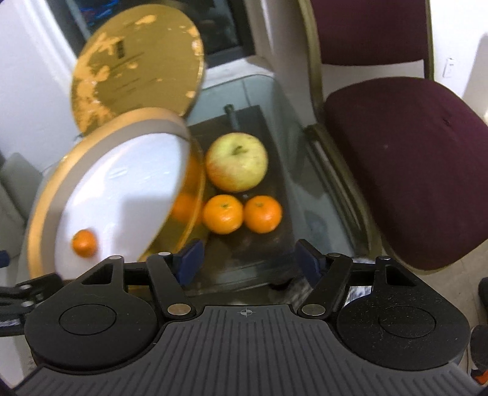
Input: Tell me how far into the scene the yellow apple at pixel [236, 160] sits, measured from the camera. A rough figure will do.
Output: about 264mm
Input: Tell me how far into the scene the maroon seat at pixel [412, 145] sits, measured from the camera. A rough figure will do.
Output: about 293mm
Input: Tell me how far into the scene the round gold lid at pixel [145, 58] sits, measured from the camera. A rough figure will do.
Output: about 372mm
